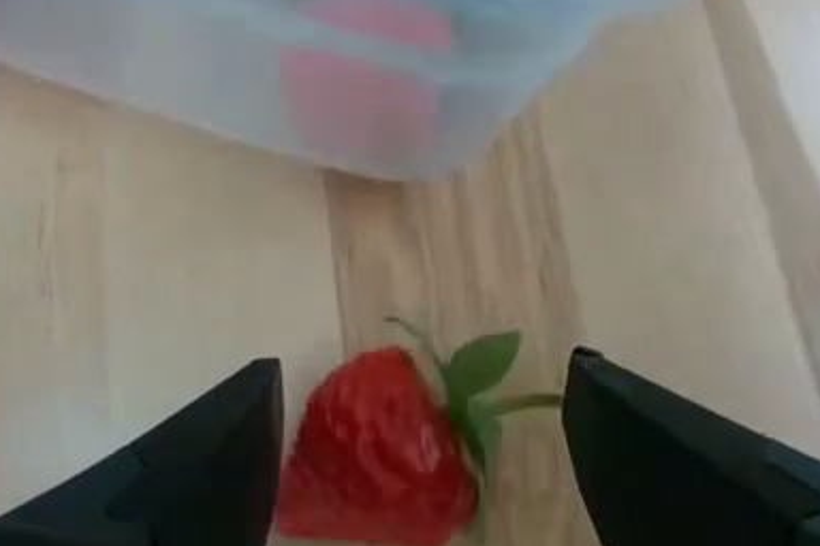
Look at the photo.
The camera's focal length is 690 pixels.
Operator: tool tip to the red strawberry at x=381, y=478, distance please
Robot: 1.6 centimeters.
